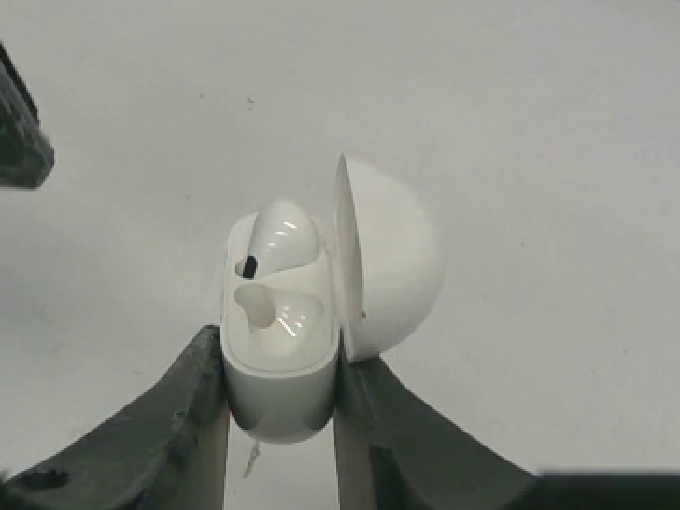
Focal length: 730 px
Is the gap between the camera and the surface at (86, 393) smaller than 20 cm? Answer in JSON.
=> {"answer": false}
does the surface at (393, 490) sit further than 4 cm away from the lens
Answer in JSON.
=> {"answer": true}
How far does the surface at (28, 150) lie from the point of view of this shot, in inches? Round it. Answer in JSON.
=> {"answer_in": 7}
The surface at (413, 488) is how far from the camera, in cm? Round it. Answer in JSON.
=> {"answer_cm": 7}
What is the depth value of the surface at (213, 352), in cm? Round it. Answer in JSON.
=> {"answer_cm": 13}
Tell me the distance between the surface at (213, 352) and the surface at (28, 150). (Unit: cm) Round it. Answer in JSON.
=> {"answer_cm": 10}
